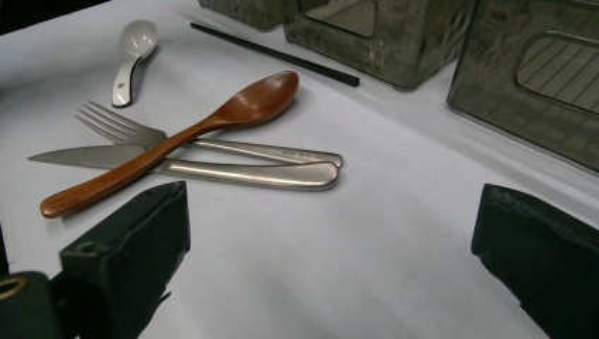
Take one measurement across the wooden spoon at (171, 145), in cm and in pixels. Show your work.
Actual span ~ 17.6 cm
Edge pixels: (41, 211), (297, 83)
Span in pixels = sqrt((297 - 41)**2 + (211 - 83)**2) = 286 px
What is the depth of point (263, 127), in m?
0.220
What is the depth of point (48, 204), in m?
0.175
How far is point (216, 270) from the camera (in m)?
0.151
